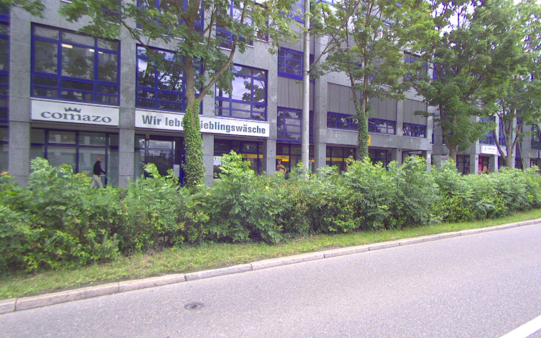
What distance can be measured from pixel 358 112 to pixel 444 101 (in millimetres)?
5819

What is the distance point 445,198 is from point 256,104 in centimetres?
1066

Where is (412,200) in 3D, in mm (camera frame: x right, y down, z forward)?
(3537, 746, 7856)

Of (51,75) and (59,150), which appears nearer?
(51,75)

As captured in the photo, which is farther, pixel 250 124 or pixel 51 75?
pixel 250 124

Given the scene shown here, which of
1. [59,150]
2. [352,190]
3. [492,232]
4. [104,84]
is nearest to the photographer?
[352,190]

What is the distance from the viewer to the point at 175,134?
1730 centimetres

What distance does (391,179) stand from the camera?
7.63 metres

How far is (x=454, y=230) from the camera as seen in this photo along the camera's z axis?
8.00m

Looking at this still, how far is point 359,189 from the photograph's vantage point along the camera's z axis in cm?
772

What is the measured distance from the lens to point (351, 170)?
785 cm

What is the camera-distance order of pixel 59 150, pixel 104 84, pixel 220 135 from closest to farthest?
pixel 104 84 < pixel 59 150 < pixel 220 135

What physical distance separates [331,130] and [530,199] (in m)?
10.4

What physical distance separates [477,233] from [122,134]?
13.2m

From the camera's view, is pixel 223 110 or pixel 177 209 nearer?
pixel 177 209

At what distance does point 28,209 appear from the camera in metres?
4.17

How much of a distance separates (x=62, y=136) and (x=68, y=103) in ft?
11.1

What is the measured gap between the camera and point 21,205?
4195mm

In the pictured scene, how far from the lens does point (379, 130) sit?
22.6m

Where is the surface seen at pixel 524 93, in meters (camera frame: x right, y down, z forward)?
(18.17, -5.25, 22.63)

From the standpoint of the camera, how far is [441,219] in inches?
365

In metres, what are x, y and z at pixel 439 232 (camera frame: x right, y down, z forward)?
(4.15, 1.49, 7.72)

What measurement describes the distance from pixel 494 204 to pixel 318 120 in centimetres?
1082
